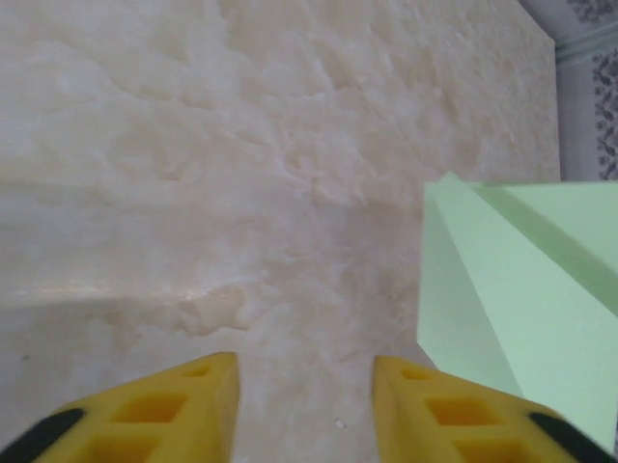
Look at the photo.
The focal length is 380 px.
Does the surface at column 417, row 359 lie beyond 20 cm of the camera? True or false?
true

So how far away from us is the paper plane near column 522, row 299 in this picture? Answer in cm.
17.2 cm

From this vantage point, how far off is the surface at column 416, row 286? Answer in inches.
13.2 in

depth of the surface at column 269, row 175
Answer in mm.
242 mm

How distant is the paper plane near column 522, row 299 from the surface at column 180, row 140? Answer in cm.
18.9 cm

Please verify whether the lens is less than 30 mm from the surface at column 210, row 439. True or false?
false

